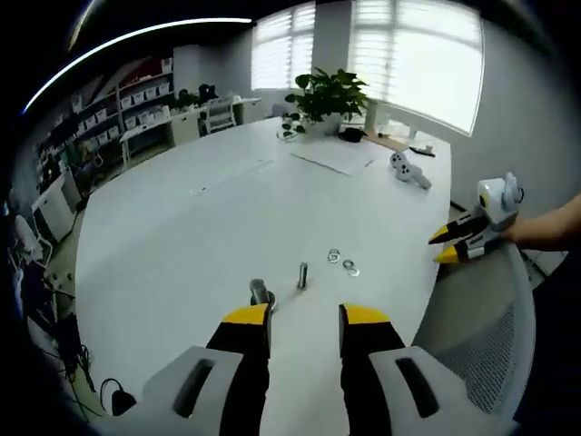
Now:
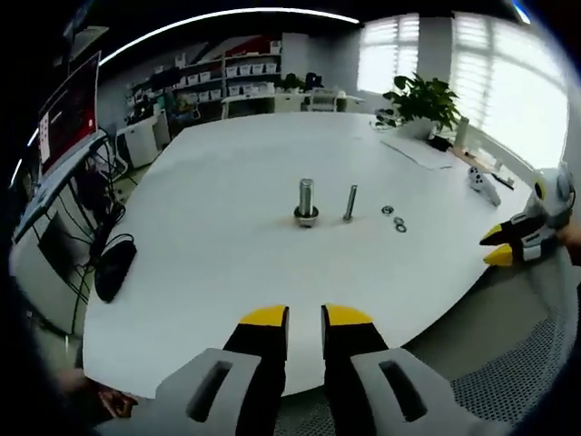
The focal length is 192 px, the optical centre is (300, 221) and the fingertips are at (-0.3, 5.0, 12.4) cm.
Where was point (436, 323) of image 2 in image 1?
[417, 335]
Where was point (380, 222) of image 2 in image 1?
[332, 275]
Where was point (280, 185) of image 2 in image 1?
[215, 262]
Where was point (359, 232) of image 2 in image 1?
[318, 297]
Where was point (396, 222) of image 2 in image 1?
[346, 266]
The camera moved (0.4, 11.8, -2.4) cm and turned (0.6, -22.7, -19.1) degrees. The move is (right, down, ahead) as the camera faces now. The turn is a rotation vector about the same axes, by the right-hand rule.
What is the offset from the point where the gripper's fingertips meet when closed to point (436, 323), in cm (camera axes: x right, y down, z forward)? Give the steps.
Same point in image 1: (417, 335)
Lens distortion: too large to triangulate
Depth ≈ 16.0 cm
Right of the camera ≈ 16.0 cm
Down from the camera ≈ 12.1 cm
Offset = (right, down, depth) - fingertips = (16.0, 12.1, 16.0) - (-0.3, 5.0, 12.4) = (16.3, 7.1, 3.6) cm
Would closing now pinch that exact spot? no
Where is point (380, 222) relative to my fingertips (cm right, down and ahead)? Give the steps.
Same point in image 1: (332, 275)
Lens distortion: small
Without the rotation = (332, 275) rotated by (-0.6, 22.7, 19.1) degrees = (395, 307)
Shift in y = 307 - 222 = 85 px
Pixels from centre = 307 - 221 = 86 px
Depth = (focal length × move down - pixels from centre × move ahead) / shift = (192 × 11.8 - 86 × (-2.4)) / 85 = (2265.6 - (-206.4)) / 85 = 2472 / 85 = 29.1 cm
Right of the camera ≈ 12.9 cm
Down from the camera ≈ 0.2 cm
Offset = (right, down, depth) - fingertips = (12.9, 0.2, 29.1) - (-0.3, 5.0, 12.4) = (13.2, -4.8, 16.7) cm
Would closing now pinch that exact spot? no
